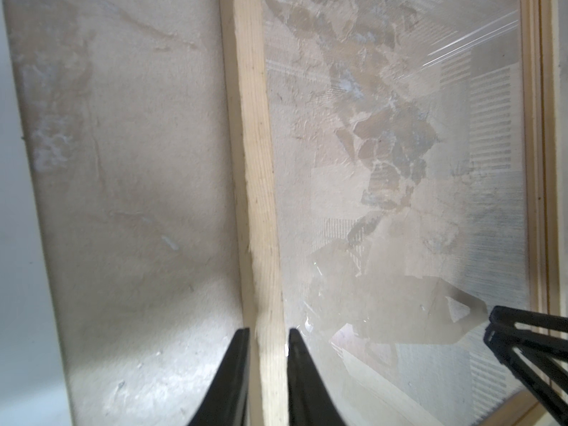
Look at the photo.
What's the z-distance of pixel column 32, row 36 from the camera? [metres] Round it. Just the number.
0.09
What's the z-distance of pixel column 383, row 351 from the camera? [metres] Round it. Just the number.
0.18
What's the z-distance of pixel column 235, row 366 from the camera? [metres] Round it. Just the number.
0.07
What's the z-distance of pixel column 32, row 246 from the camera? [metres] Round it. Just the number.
0.09
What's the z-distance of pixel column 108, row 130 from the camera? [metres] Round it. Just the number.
0.10
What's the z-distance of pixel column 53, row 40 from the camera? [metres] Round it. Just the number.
0.09
